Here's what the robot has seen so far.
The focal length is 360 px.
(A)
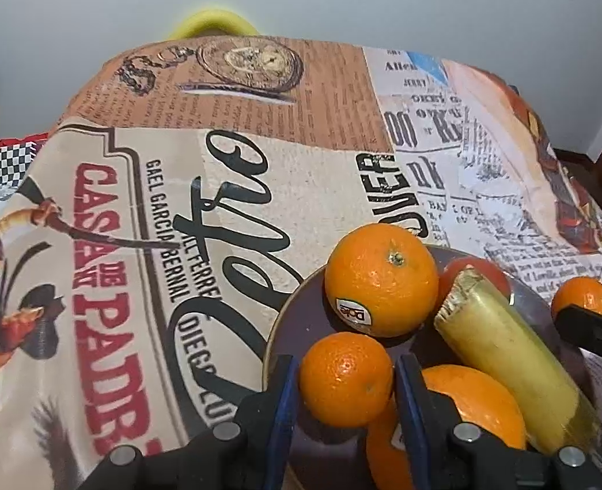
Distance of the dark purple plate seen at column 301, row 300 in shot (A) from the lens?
The dark purple plate seen at column 301, row 300 in shot (A) sits about 19.0 centimeters away.
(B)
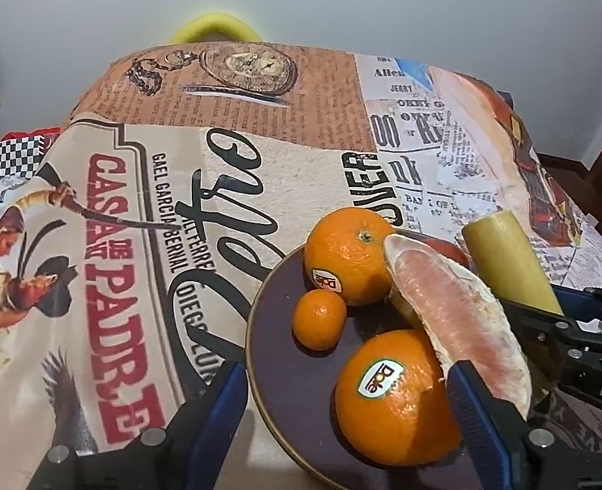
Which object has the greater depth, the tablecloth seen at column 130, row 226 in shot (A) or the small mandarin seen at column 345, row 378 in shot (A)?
My answer is the tablecloth.
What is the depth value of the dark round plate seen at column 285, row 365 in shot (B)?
18.3 centimeters from the camera.
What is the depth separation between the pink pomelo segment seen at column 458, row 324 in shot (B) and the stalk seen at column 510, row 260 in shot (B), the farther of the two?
The stalk seen at column 510, row 260 in shot (B) sits 3.7 centimeters further back.
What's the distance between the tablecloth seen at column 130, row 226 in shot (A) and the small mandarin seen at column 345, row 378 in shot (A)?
Roughly 20.4 centimeters.
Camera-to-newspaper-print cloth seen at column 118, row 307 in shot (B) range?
Approximately 20.7 centimeters.
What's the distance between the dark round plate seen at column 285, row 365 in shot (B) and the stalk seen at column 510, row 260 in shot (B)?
Estimated: 13.8 centimeters.
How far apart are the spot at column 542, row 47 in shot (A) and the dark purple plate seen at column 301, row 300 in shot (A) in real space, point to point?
It comes to 164.0 centimeters.
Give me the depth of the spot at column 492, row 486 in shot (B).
Roughly 6.0 centimeters.
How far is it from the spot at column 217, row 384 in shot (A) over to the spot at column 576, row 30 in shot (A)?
Approximately 184.5 centimeters.
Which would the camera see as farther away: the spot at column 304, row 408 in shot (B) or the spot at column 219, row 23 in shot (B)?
The more distant is the spot at column 219, row 23 in shot (B).
